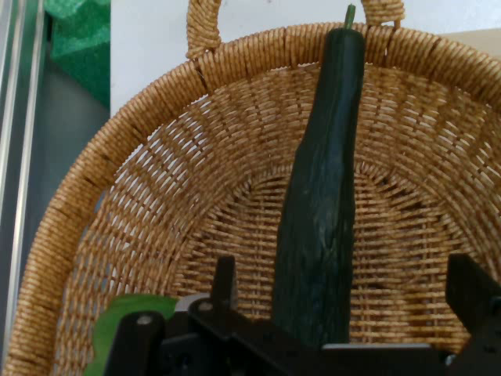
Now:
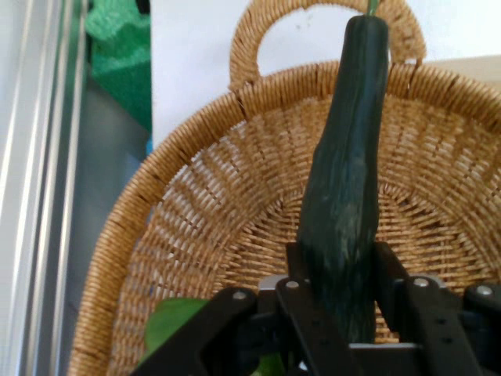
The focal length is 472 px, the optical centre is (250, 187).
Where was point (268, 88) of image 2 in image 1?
[230, 57]
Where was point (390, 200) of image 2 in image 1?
[367, 180]
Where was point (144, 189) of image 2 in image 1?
[91, 171]
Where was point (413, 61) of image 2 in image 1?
[391, 23]
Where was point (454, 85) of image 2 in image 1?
[435, 49]
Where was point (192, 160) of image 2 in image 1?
[148, 138]
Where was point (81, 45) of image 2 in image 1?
[39, 24]
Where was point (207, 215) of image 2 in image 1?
[167, 199]
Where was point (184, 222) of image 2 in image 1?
[141, 207]
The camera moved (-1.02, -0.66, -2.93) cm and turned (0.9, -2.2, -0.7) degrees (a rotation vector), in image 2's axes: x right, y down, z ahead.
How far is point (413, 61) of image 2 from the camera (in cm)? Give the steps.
In image 1: (391, 23)
Lens distortion: small
Without the rotation = (391, 23) rotated by (-0.9, 2.2, 0.7) degrees = (412, 31)
Disparity in y = 31 - 61 = -30 px
Pixels from centre = 31 - 187 = -156 px
Depth = (focal length * move down - pixels from centre * move ahead) / disparity = (472 * (-0.66) - (-156) * (-2.93)) / (-30) = (-311.52 - 457.08) / (-30) = -768.6 / (-30) = 25.6 cm
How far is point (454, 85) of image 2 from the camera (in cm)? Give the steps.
In image 1: (435, 49)
Lens distortion: small
Without the rotation = (435, 49) rotated by (-0.9, 2.2, 0.7) degrees = (457, 57)
Disparity in y = 57 - 85 = -28 px
Pixels from centre = 57 - 187 = -130 px
Depth = (focal length * move down - pixels from centre * move ahead) / disparity = (472 * (-0.66) - (-130) * (-2.93)) / (-28) = (-311.52 - 380.9) / (-28) = -692.42 / (-28) = 24.7 cm
